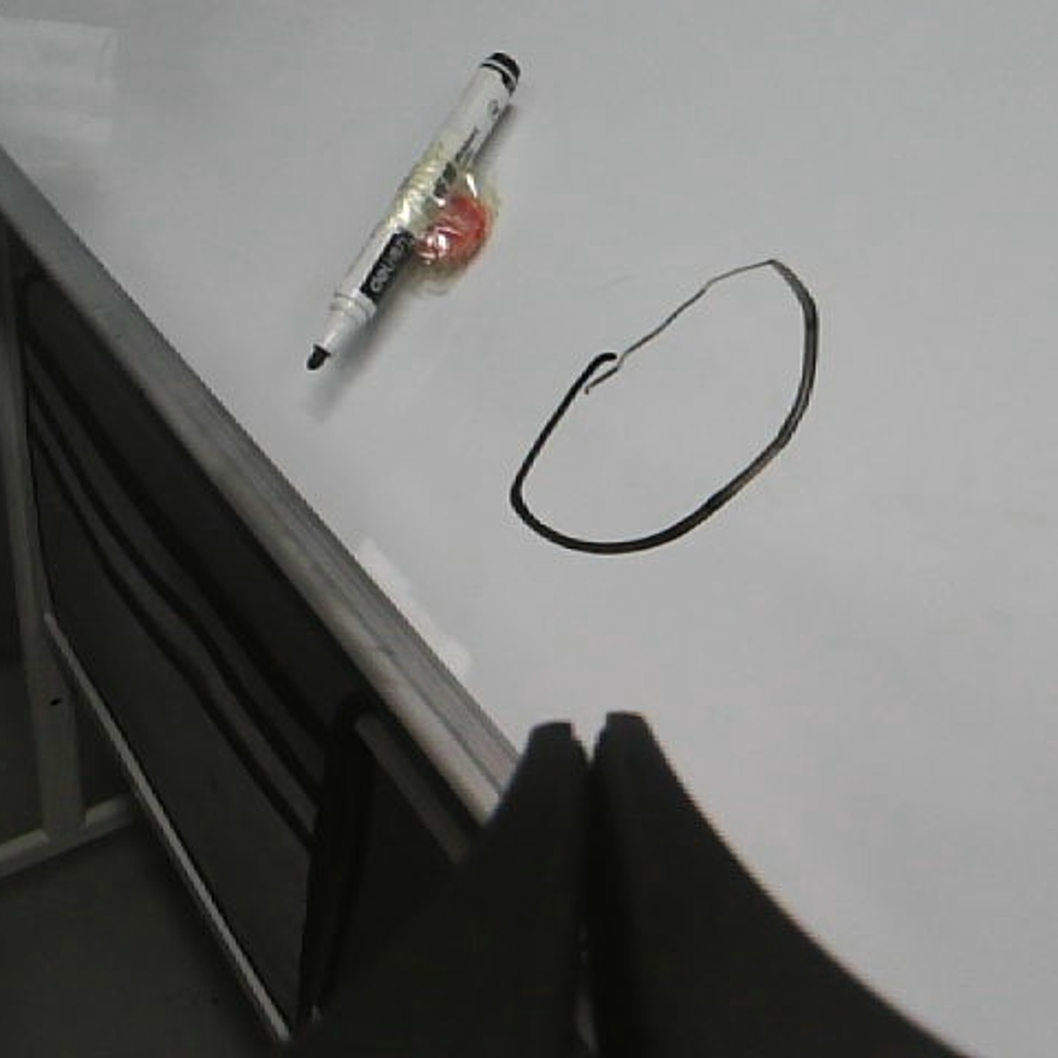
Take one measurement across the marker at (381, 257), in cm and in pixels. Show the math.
Physical span: about 13.5 cm
Endpoints: (311, 368), (510, 59)
Span in pixels = sqrt((510 - 311)^2 + (368 - 59)^2) = 368 px
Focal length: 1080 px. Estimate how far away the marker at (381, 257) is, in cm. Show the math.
Distance = focal length * physical span / span in pixels = 1080 * 13.5 / 368 = 39.6 cm
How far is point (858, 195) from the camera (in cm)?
33.9
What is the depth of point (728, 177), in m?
0.360
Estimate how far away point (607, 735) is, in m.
0.110
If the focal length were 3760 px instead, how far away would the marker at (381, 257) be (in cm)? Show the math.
Distance = focal length * physical span / span in pixels = 3760 * 13.5 / 368 = 137.9 cm
